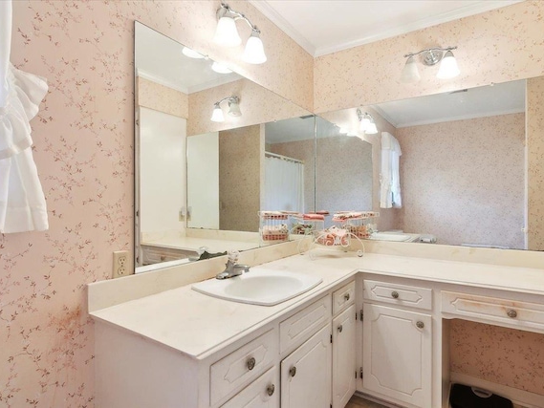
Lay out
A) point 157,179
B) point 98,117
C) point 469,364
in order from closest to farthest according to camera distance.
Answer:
point 98,117
point 157,179
point 469,364

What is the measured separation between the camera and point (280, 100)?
2.27 metres

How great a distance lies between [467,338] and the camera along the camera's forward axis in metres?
2.05

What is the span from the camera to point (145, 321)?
1040 mm

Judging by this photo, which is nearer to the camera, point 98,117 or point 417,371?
point 98,117

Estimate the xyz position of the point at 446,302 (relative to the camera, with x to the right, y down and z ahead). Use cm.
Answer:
(92, 52, 158)

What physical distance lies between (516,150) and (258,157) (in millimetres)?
1662

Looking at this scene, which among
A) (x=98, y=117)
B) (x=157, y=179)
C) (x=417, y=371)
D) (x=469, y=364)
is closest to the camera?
(x=98, y=117)

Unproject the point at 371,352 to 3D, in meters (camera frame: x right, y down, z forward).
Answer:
(0.60, 0.88, 1.80)

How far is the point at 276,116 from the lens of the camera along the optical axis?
2.25 metres

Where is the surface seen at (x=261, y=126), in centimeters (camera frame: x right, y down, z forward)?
(-7, -55, 215)

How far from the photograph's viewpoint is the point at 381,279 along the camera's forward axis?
5.77 feet

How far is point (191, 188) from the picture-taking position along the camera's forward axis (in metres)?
1.61

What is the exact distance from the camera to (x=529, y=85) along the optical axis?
72.5 inches

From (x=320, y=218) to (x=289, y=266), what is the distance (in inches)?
24.1

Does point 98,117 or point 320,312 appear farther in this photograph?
point 320,312

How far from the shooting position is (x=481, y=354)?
6.60 feet

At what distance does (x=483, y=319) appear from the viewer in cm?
150

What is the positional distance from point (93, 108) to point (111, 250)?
55cm

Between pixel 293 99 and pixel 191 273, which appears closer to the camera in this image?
pixel 191 273

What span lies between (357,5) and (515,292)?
76.6 inches

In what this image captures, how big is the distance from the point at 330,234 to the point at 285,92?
1.14 meters

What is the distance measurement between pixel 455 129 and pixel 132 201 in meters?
2.10
